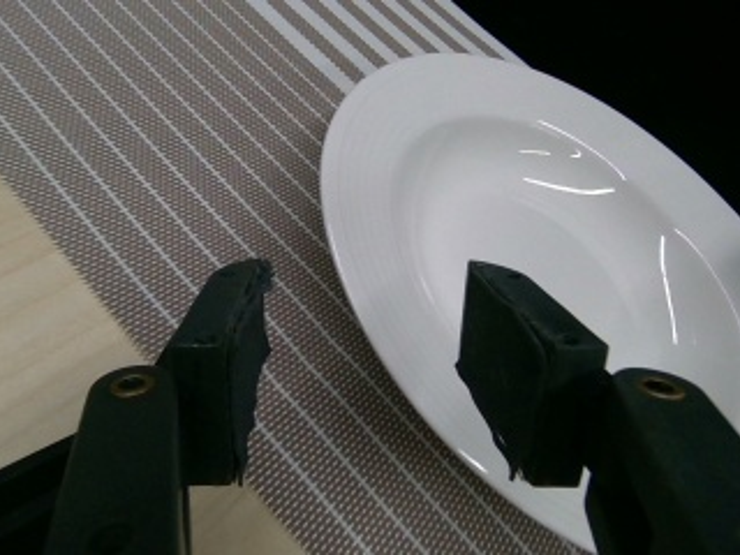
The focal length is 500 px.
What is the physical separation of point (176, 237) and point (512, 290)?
12.3 cm

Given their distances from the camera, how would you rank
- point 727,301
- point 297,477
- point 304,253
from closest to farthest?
1. point 297,477
2. point 304,253
3. point 727,301

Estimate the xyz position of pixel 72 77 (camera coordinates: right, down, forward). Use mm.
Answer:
(-117, -79, 187)

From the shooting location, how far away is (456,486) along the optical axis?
164 mm

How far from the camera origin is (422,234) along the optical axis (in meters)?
0.210

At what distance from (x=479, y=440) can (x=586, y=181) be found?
166mm

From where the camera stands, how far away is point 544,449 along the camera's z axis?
7.8 centimetres

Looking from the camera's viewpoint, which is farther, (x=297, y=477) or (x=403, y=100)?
(x=403, y=100)

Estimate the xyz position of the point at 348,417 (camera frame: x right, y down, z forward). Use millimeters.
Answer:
(-7, 45, 161)

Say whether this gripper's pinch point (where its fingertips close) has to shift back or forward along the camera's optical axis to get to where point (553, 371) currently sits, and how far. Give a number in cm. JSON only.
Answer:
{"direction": "back", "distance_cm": 4.0}

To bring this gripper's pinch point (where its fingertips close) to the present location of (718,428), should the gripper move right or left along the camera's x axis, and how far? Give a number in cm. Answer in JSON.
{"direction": "right", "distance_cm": 4.3}

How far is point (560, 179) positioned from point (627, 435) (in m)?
0.209

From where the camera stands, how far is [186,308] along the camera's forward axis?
157 mm

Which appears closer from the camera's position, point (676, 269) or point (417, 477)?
point (417, 477)

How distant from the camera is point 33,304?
5.47 inches

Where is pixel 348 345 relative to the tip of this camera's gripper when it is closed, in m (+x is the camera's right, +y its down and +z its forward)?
(-0.007, 0.016, 0.061)

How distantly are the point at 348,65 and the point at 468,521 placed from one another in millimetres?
215

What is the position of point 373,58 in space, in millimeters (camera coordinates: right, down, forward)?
(1, -118, 272)

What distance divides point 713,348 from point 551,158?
10.8 centimetres

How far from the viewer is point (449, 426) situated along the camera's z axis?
13.6cm

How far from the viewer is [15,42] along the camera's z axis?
18.4cm

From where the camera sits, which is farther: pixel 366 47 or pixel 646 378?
pixel 366 47

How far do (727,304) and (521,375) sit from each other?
0.657ft

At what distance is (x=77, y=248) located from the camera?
153mm

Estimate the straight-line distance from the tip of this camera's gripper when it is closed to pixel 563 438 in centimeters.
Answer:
5.0

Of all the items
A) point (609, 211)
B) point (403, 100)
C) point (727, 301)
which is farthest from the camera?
point (609, 211)

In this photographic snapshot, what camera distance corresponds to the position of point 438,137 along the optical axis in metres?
0.220
